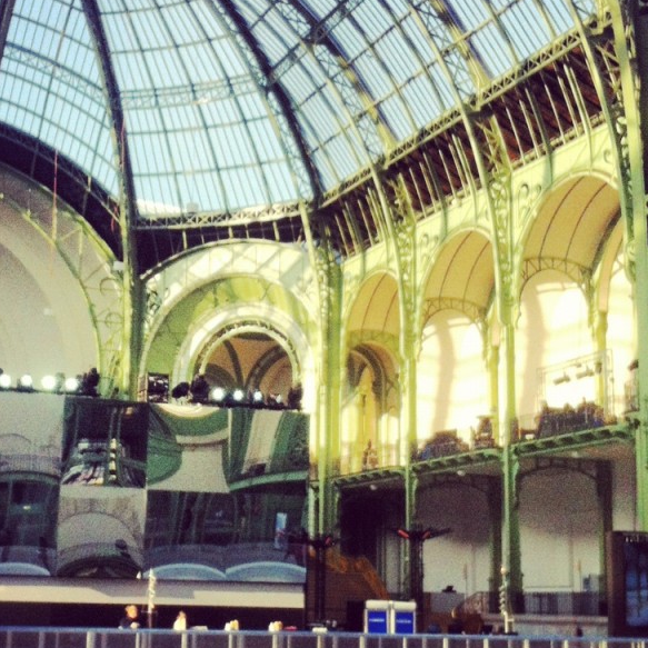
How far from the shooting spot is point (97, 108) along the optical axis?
6051 cm

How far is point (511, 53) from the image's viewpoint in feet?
141

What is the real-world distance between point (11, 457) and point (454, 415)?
19.5 meters

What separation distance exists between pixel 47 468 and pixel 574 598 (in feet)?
64.7

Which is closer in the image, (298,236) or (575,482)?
(575,482)

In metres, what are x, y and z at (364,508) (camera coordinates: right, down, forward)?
(1.87, 8.72, 60.69)

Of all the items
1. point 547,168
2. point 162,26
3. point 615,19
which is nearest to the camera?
point 615,19

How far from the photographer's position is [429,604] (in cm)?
5140

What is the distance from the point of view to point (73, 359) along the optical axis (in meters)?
64.2

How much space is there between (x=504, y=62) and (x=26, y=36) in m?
25.0

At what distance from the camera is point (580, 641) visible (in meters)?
25.3

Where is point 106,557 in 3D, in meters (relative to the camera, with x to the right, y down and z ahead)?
(-7.38, 7.91, 42.98)

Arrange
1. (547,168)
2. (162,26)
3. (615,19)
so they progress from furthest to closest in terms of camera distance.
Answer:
(162,26) > (547,168) > (615,19)

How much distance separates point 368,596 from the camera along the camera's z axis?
5103cm

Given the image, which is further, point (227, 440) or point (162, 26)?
point (162, 26)

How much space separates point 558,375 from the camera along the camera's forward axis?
48.6 meters

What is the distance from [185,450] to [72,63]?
23183 mm

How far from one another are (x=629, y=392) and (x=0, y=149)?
117 feet

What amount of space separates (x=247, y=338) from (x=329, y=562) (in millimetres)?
24098

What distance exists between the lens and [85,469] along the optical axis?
1689 inches

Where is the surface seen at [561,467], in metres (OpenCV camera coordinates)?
(8.47, 5.12, 46.22)

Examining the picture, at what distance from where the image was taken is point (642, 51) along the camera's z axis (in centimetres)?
3712

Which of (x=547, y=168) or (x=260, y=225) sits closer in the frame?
(x=547, y=168)
